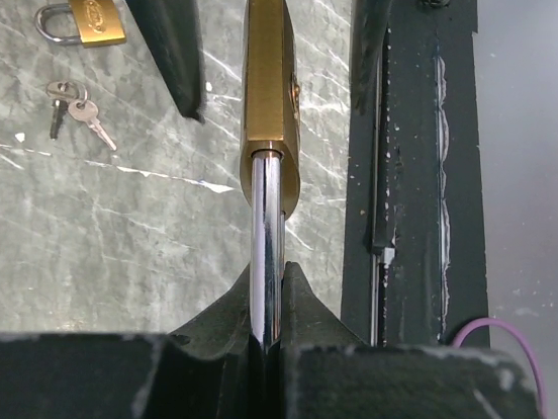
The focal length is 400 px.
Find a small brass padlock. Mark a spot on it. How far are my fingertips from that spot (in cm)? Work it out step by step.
Where the fingertips would meet: at (279, 271), depth ≈ 14.9 cm
Small brass padlock: at (95, 13), depth ≈ 29.5 cm
Forward = object depth − fingertip depth = 29.5 − 14.9 = 14.6 cm
Right of the fingertips ≈ -14.4 cm
Down from the fingertips ≈ -17.6 cm
Total distance = √(forward² + right² + down²) = √(14.6² + (-14.4)² + (-17.6)²) = 27.0 cm
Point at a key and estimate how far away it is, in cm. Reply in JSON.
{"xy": [84, 110], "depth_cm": 29.0}
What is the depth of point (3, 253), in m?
0.254
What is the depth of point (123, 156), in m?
0.294
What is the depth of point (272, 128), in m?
0.088
